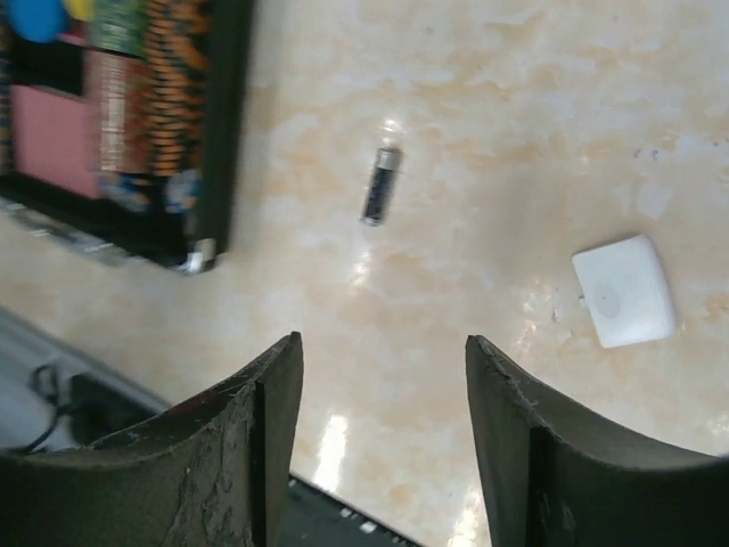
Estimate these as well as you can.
Question: distance camera pixel x=466, y=144
Answer in inches. Don't use digits.
Answer: ten inches

Question: Is pixel x=166, y=301 located more distant from the camera compared to pixel x=476, y=401? True or false?
Answer: true

Question: Farther one, pixel x=560, y=209 or pixel x=47, y=213?
Answer: pixel x=47, y=213

Question: Find the distance between pixel x=317, y=238 and the camera. Answer in inches. Don't use digits.
Answer: twelve inches

